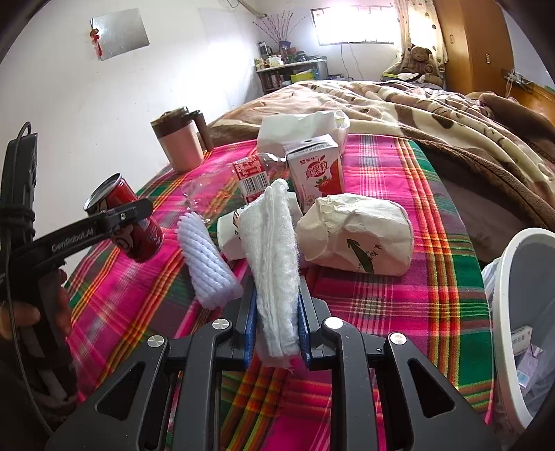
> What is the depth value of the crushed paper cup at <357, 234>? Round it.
14 cm
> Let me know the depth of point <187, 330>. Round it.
16 cm
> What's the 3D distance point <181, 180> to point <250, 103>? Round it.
67 cm
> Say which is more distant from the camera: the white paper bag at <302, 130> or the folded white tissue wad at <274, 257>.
the white paper bag
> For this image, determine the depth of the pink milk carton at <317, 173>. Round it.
20 cm
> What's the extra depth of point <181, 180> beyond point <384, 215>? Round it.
25 cm
